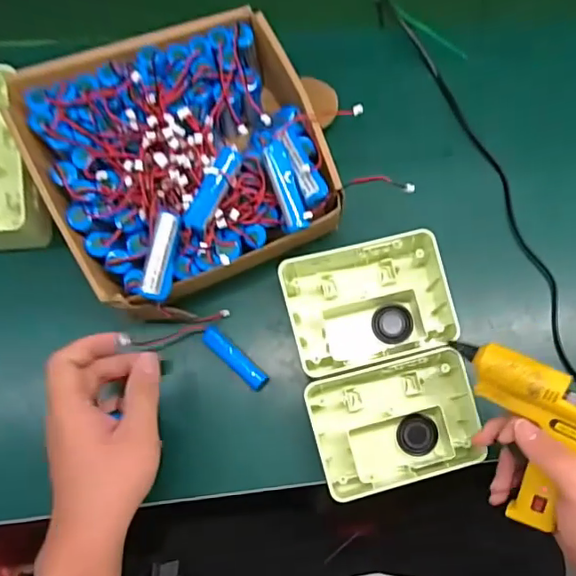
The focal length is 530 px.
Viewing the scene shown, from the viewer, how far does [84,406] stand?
419 millimetres

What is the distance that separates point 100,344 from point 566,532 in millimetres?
390

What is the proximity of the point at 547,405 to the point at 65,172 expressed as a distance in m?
0.411

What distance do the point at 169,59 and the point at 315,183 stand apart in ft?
0.530

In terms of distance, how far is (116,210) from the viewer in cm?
47.0

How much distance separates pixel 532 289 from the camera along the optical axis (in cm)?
49.8

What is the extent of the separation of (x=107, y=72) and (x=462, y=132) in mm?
314

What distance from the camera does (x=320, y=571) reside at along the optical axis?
53.8 centimetres

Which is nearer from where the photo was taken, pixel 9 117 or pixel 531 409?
pixel 531 409

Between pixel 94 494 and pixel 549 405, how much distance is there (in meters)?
0.331

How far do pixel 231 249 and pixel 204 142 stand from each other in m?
0.083

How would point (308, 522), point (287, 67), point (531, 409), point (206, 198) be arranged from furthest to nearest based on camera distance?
point (308, 522), point (287, 67), point (206, 198), point (531, 409)

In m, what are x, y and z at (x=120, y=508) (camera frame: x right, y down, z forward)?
(-0.120, 0.163, 0.390)

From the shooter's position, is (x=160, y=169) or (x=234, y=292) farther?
(x=234, y=292)

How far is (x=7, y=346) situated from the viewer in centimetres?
97.0

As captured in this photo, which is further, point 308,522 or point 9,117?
point 308,522

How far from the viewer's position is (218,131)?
1.588 feet

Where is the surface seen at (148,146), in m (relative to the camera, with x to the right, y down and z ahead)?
(-0.101, -0.102, 0.464)

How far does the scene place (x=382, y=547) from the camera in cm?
54.8

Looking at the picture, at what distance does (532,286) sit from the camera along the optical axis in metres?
0.498

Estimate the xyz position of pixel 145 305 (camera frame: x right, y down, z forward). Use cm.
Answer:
(-11.1, 1.9, 46.4)

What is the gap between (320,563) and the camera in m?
0.541

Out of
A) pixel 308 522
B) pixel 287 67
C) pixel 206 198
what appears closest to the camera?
pixel 206 198
